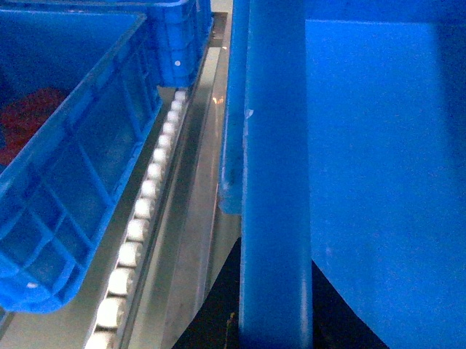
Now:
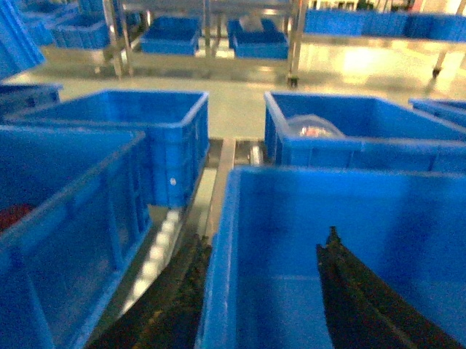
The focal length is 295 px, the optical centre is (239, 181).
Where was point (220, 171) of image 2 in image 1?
[223, 50]
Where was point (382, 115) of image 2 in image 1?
out of view
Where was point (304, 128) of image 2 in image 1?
hidden
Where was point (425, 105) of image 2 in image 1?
out of view
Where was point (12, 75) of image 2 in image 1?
out of view
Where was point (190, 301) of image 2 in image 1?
on the gripper
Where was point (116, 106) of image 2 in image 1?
out of view
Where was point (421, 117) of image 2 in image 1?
out of view
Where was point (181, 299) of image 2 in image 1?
on the gripper
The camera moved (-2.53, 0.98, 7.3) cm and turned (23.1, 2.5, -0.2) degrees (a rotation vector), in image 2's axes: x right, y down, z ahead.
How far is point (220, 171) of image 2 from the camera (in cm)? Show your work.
Same point in image 1: (223, 50)
Lens distortion: small
Corrected for the turn = (223, 50) rotated by (-23.1, -2.5, 0.2) degrees = (212, 176)
Disparity in x = 212 − 220 = -8 px, too small to triangulate
Depth by eye ≈ 73.4 cm
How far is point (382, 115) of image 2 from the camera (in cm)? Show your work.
Same point in image 1: out of view, so can't triangulate
Depth by eye ≈ 83.3 cm
